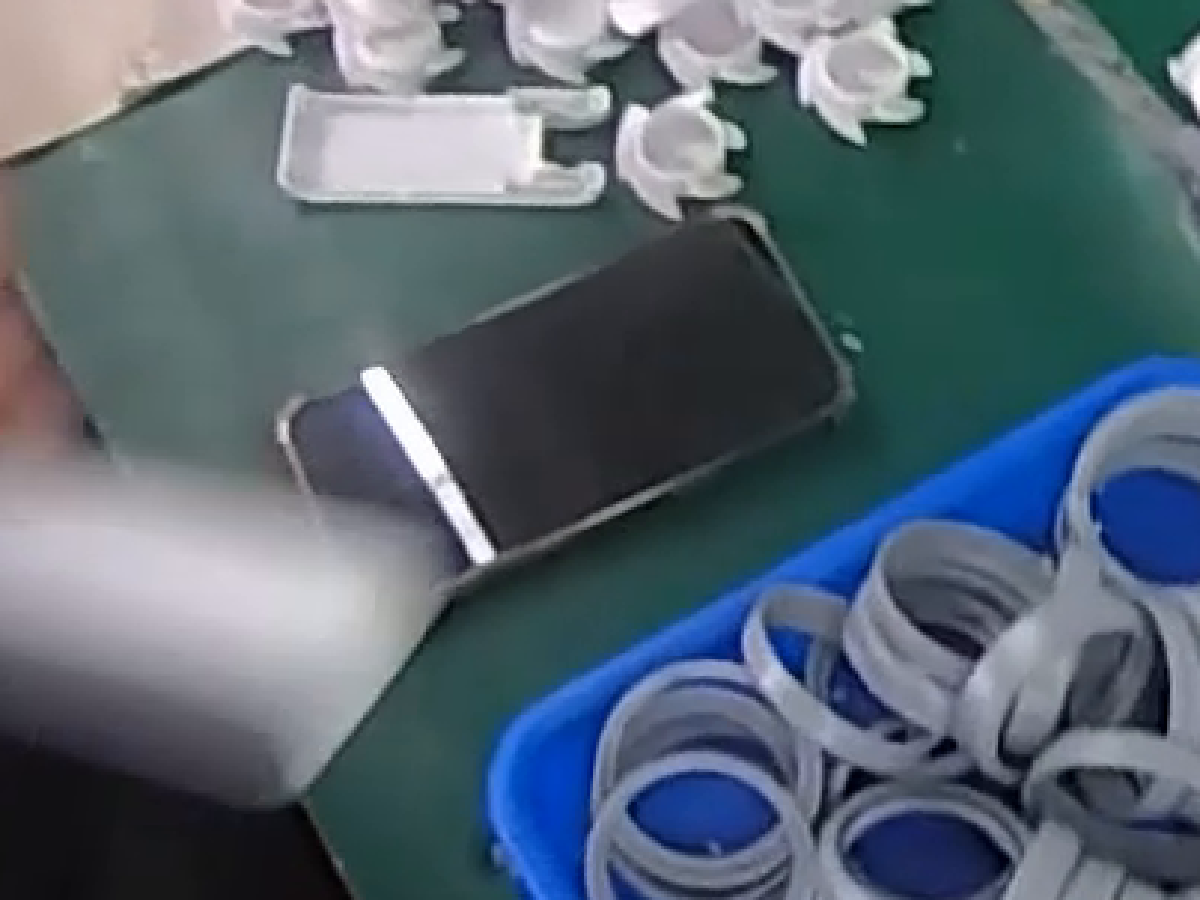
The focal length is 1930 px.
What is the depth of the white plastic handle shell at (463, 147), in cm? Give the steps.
Edges: (276, 167), (606, 169)
Real size ≈ 10.7 cm
Size in the image = √((606 - 276)² + (169 - 167)²) = 330 px
Depth = focal length × real size / size in the image = 1930 × 10.7 / 330 = 62.6 cm
